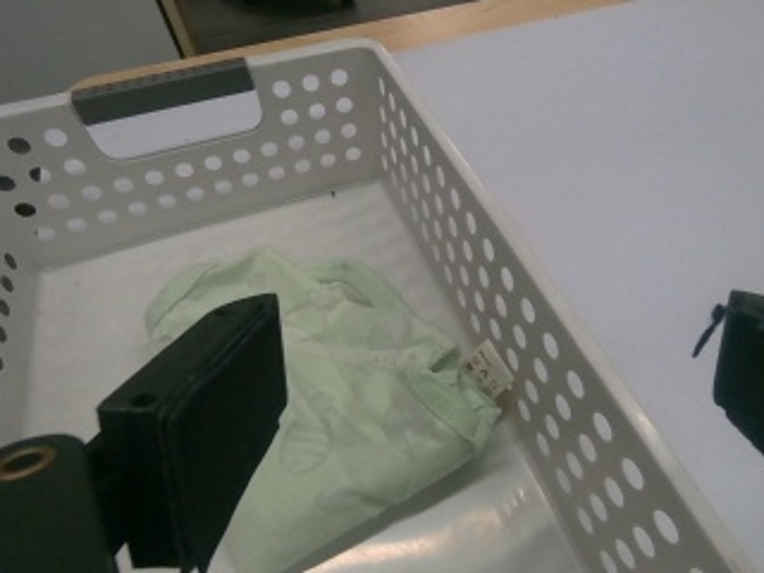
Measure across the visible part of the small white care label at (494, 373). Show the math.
Physical span ≈ 2.0 cm
Edges: (473, 352), (507, 386)
Apparent span = √((507 − 473)² + (386 − 352)²) = 48 px
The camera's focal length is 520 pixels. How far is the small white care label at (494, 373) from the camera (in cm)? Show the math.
Depth = focal length × physical span / apparent span = 520 × 2.0 / 48 = 21.7 cm
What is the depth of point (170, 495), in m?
0.061
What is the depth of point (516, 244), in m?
0.176
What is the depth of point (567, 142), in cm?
34.1
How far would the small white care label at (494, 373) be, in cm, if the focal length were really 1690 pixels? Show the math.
Depth = focal length × physical span / apparent span = 1690 × 2.0 / 48 = 70.4 cm
